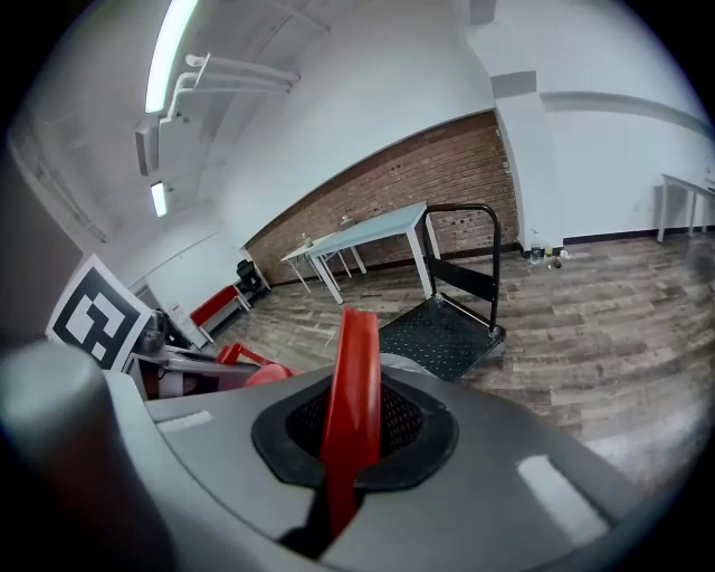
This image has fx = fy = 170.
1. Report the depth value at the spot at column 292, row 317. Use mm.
Roughly 2298 mm from the viewpoint.
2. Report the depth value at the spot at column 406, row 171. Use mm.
Roughly 1546 mm from the viewpoint.
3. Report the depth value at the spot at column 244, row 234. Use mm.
Roughly 3502 mm from the viewpoint.
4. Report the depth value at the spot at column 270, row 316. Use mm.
Roughly 2669 mm from the viewpoint.
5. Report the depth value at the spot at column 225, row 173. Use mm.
Roughly 2634 mm from the viewpoint.
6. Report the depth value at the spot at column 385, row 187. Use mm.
Roughly 1742 mm from the viewpoint.
